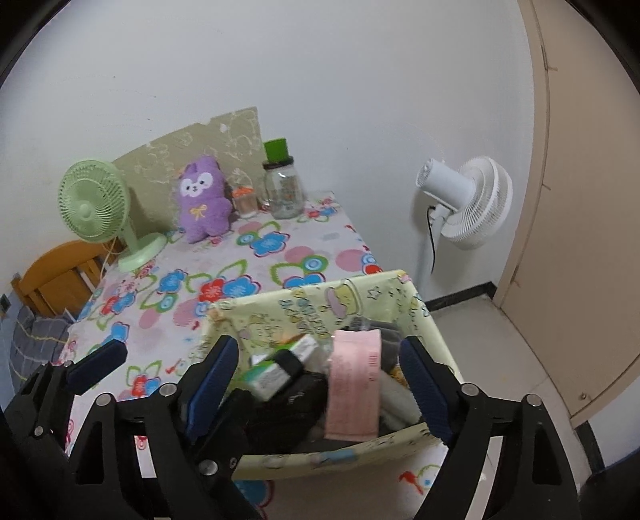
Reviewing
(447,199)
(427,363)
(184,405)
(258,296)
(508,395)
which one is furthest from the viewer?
(508,395)

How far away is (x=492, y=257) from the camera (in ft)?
3.257

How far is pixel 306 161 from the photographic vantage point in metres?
0.626

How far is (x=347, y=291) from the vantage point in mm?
229

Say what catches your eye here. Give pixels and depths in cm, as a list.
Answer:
- pink pack [354,384]: 17.3 cm
- yellow cartoon-print storage box [384,296]: 23.8 cm
- green-white tissue pack [276,368]: 18.7 cm
- white floor fan [464,200]: 55.5 cm

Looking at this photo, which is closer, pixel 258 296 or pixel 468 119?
pixel 258 296

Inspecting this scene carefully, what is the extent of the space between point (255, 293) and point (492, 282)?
4.236 feet

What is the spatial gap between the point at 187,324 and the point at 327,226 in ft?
1.102

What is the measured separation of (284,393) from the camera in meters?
0.180

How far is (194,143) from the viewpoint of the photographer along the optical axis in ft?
1.735

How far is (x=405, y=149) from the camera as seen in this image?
63.9 cm

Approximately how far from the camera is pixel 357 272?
0.385m

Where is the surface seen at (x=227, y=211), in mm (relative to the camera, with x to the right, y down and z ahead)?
(-220, -154, 558)

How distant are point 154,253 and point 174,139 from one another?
313 millimetres

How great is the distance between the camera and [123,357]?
0.127 meters

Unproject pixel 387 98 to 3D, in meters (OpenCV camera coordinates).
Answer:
(0.195, -0.490, 0.538)

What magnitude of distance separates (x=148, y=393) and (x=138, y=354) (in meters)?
0.084

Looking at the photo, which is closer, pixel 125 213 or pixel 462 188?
pixel 125 213
